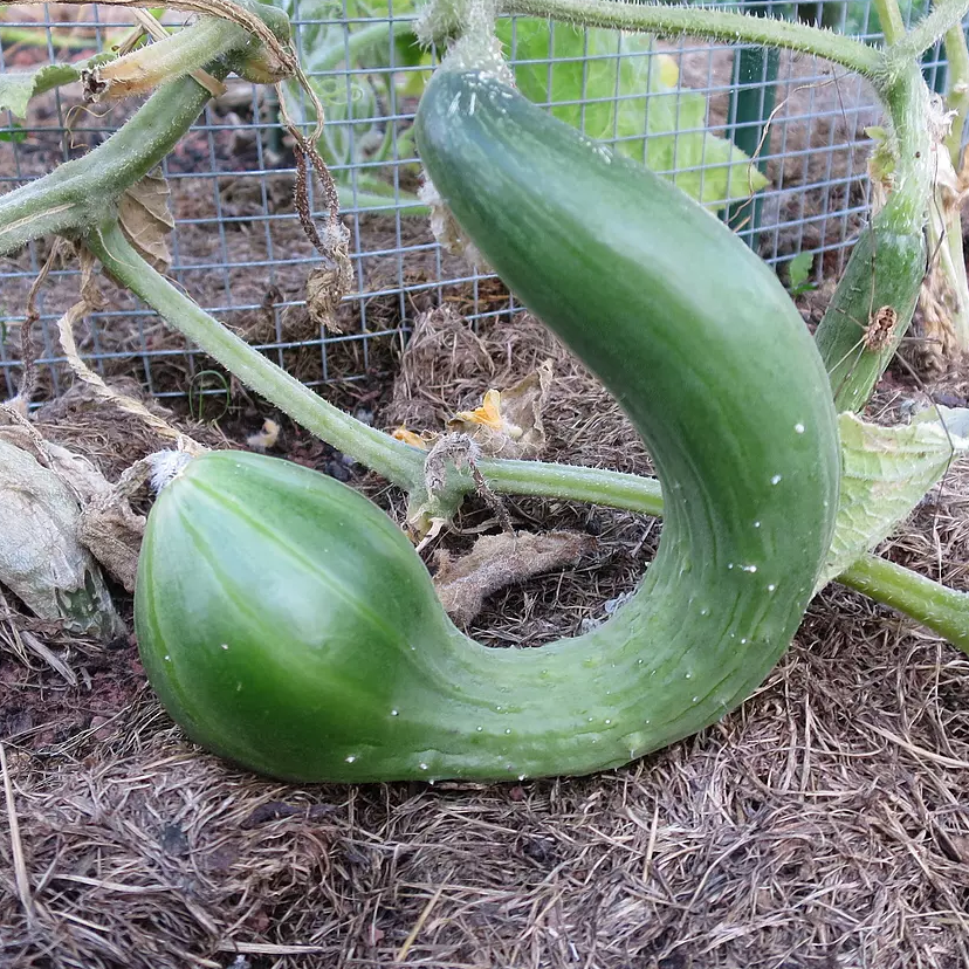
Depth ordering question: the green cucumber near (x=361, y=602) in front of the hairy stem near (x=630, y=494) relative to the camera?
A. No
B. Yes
B.

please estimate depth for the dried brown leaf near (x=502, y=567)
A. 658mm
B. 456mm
B.

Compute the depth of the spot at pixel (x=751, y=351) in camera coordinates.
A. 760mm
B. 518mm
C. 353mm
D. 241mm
C.

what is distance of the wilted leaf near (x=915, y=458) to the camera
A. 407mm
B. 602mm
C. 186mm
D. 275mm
A.

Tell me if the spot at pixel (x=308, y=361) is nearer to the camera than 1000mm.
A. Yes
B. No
A.

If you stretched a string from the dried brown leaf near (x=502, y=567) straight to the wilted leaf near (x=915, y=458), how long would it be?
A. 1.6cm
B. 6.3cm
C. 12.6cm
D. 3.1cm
C.

